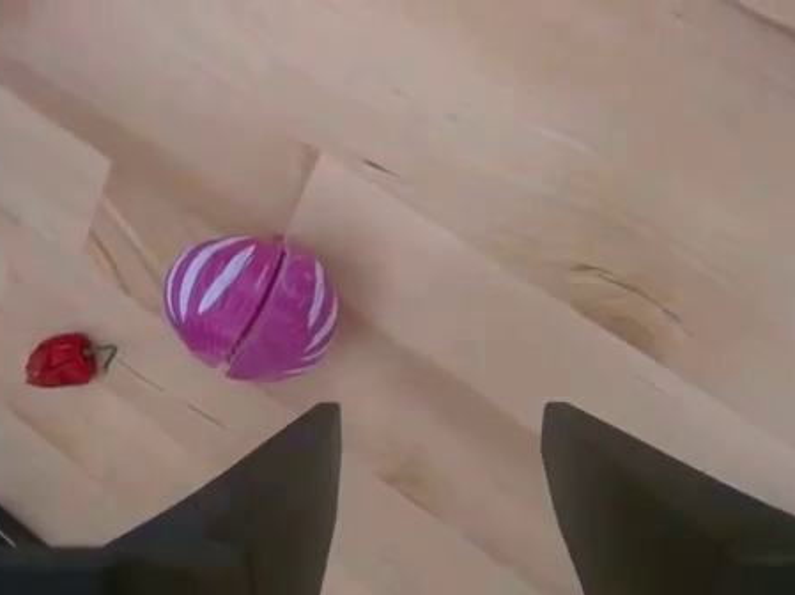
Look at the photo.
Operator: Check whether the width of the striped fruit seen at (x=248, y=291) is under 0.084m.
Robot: yes
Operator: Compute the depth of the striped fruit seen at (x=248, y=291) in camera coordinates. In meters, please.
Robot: 0.169
